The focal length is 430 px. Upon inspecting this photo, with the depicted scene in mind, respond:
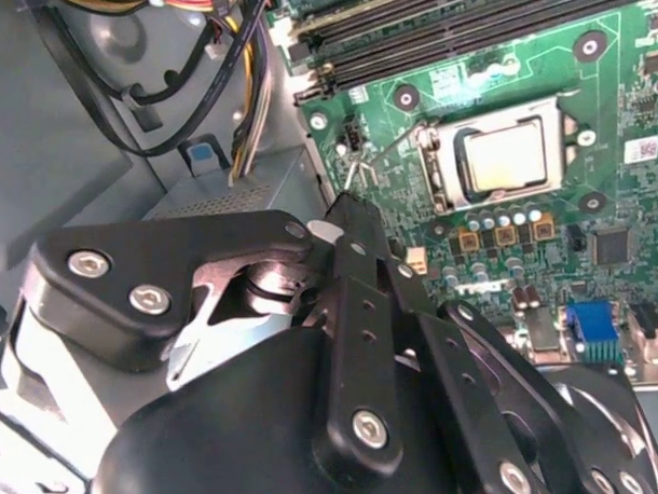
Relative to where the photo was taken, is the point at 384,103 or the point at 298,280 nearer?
the point at 298,280

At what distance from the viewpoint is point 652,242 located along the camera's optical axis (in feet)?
0.722

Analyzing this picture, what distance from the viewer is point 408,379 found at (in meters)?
0.088

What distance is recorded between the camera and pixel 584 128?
19.2 centimetres

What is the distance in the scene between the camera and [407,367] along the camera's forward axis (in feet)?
0.300

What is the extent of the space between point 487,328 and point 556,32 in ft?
0.435

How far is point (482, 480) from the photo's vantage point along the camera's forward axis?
64mm

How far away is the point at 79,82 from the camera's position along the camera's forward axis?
161 millimetres

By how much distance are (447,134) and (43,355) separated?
17.9cm

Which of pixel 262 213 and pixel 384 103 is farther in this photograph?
pixel 384 103

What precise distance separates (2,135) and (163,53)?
8.6cm

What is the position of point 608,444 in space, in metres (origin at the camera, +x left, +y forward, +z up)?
(-0.060, 0.091, -0.042)

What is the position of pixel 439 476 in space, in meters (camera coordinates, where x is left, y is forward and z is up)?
(-0.018, 0.069, -0.037)

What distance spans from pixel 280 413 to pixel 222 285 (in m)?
0.041

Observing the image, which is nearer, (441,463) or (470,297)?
(441,463)

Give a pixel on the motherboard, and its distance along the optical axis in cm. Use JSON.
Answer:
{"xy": [616, 109], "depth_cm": 18.6}

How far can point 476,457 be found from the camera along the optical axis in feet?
0.222

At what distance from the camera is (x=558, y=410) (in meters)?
0.094
